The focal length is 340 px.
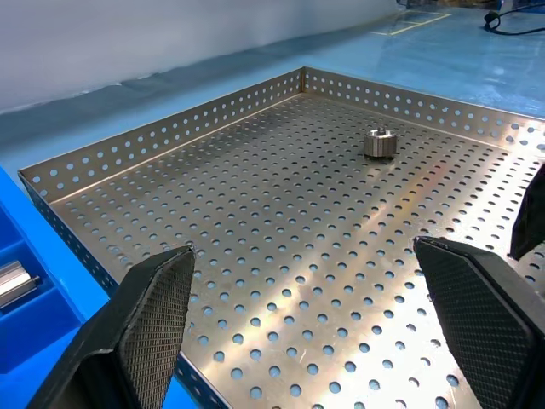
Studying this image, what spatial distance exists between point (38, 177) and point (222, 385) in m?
0.26

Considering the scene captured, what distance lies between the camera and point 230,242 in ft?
0.88

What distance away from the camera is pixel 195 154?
0.39 metres

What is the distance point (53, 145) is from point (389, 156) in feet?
1.34

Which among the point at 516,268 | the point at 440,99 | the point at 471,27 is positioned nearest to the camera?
the point at 516,268

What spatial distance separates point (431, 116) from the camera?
41.8cm

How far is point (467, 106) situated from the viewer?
0.39m

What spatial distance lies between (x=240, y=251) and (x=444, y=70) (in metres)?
0.54

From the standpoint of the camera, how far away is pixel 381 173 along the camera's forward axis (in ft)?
1.12

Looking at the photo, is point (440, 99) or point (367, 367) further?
point (440, 99)

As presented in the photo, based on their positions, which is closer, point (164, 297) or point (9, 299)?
point (164, 297)

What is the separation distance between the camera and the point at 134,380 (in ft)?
0.21

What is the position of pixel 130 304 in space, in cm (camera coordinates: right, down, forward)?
(-2.9, 2.0, 6.8)

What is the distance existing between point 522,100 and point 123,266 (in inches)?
21.91

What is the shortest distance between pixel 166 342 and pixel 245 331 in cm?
13.6

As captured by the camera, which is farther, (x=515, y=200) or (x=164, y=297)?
(x=515, y=200)

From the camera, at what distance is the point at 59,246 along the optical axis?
6.98 inches

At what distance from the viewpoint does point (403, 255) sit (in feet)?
0.82

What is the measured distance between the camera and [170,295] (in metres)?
0.08

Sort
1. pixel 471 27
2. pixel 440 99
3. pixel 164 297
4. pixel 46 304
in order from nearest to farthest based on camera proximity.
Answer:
pixel 164 297, pixel 46 304, pixel 440 99, pixel 471 27

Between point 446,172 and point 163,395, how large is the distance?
343mm

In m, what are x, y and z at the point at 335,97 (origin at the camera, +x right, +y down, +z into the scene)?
(0.094, -0.164, 0.493)

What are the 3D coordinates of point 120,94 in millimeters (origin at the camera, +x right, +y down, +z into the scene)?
(-246, -185, 536)
